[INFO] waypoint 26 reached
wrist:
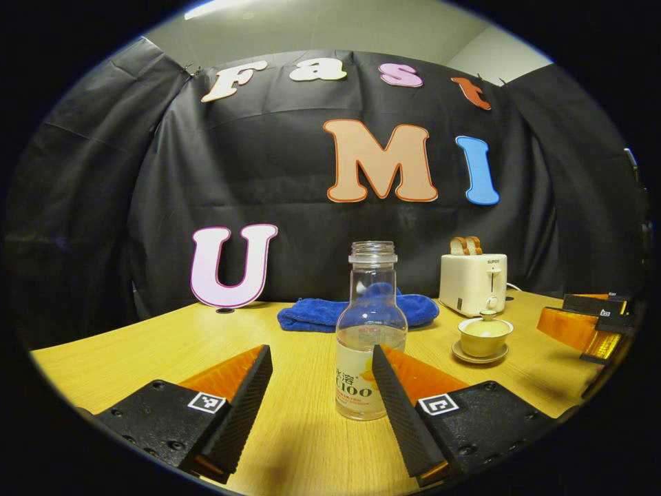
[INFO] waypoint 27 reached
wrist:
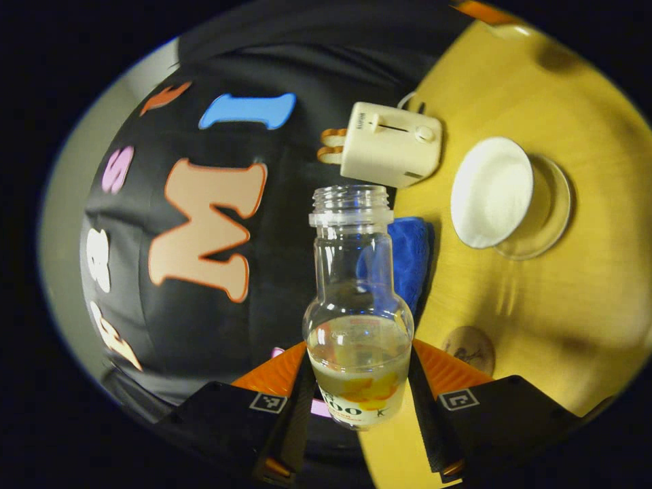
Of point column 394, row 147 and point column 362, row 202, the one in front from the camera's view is point column 362, row 202.
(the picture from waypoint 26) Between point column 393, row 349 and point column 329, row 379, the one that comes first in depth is point column 393, row 349.
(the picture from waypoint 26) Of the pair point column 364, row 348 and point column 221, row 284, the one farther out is point column 221, row 284.
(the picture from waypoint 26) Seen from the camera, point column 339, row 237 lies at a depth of 626mm.
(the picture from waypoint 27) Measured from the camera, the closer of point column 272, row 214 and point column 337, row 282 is point column 337, row 282.
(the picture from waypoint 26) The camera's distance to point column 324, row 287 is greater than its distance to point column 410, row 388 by 549mm.
